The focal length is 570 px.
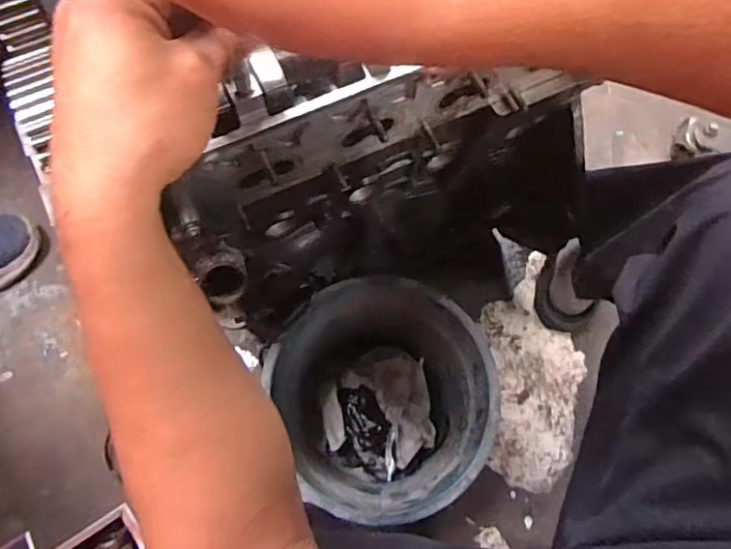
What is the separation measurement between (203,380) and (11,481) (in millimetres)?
720

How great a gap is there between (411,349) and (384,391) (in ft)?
0.284

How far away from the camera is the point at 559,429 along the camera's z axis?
86.2 cm

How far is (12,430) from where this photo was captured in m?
0.835

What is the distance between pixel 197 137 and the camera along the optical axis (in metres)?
0.266

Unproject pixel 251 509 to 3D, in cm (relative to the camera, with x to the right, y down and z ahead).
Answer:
(-6.1, 12.7, 30.8)

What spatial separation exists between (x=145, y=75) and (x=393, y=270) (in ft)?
1.654

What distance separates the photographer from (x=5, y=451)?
32.24 inches

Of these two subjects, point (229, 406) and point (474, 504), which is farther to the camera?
point (474, 504)

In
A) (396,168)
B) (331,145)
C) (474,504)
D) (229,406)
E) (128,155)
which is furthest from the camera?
(474,504)

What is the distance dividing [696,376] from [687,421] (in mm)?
39

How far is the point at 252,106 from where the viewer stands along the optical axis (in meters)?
0.364

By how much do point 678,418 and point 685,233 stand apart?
15.3 cm

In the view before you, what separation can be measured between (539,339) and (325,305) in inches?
14.54

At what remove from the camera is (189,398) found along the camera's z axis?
280 mm

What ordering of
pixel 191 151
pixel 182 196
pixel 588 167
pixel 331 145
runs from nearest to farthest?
pixel 191 151, pixel 182 196, pixel 331 145, pixel 588 167

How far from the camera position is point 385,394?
0.789m

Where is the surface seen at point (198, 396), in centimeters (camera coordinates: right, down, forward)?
(-8.3, 6.1, 28.4)

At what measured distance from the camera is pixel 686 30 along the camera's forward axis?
0.136m

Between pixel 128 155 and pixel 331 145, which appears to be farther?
pixel 331 145

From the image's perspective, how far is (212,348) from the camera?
0.967ft

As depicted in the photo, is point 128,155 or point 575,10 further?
point 128,155

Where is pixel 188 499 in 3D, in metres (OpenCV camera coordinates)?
(-0.092, 0.116, 0.294)
